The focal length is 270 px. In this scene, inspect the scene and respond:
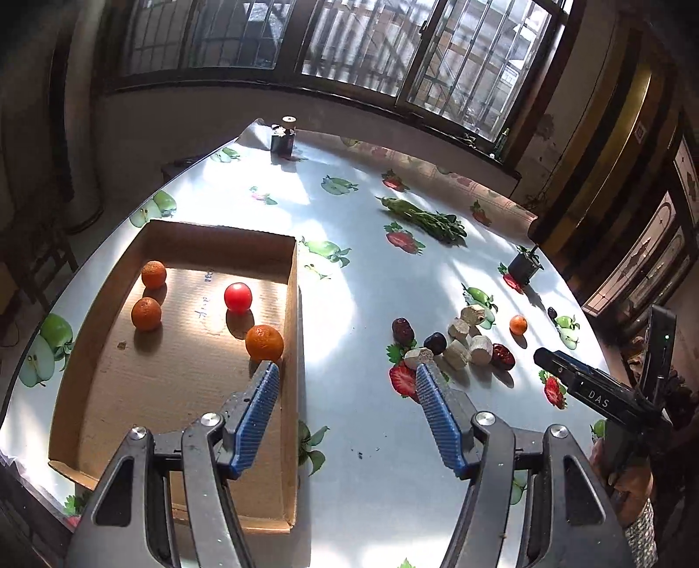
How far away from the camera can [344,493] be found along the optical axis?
0.579 ft

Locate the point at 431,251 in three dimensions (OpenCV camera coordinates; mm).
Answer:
(148, -77, 460)

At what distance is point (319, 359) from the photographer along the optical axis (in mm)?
259

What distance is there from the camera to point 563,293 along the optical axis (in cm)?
49.8

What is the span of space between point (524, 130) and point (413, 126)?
2.076 ft

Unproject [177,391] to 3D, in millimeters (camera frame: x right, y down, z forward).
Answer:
(-148, 83, 187)

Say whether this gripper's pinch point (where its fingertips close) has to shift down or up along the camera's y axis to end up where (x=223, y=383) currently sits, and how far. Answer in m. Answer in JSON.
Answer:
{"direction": "down", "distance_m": 0.043}

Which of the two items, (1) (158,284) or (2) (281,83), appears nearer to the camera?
(1) (158,284)

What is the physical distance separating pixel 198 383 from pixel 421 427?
213 millimetres

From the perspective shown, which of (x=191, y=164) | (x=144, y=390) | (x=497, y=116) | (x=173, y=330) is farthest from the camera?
(x=497, y=116)

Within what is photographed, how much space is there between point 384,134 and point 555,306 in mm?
1070

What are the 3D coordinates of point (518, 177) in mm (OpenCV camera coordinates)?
(961, -665, 1193)

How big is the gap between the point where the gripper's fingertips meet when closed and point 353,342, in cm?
15.4

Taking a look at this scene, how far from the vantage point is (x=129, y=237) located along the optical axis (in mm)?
261

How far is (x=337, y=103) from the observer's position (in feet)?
3.377

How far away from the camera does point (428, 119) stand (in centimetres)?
113.3

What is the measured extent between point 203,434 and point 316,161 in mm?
659

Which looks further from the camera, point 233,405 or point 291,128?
point 291,128

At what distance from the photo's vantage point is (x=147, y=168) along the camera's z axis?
46.90 inches

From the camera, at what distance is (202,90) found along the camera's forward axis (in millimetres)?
926

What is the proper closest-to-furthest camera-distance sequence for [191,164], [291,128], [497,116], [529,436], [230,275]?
[529,436] < [230,275] < [291,128] < [191,164] < [497,116]

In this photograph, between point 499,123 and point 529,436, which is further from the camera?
point 499,123

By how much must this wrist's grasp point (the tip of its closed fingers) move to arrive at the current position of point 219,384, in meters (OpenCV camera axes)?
(-0.113, 0.044, 0.075)

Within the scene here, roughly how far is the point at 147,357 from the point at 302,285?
0.637 feet

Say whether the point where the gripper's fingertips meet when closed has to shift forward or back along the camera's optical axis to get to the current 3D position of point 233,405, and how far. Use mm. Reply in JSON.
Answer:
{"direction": "back", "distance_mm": 48}

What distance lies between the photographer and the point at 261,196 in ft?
1.406

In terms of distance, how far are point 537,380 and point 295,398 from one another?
35.8cm
